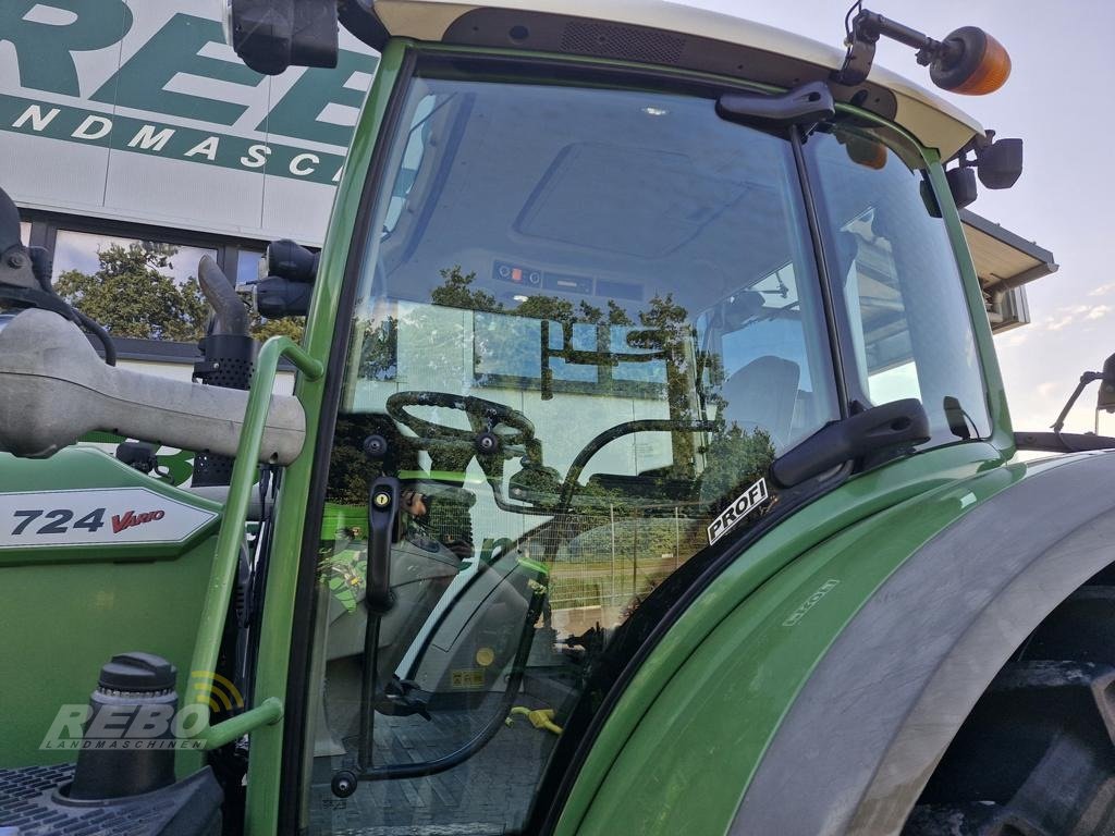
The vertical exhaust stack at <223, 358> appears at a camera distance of 3.08 m.
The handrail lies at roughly 1.83 m from the camera.
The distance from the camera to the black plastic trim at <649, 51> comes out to 2.32 m.
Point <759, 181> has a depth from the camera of 2.39 m.
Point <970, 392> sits 2.54 m from the camera.
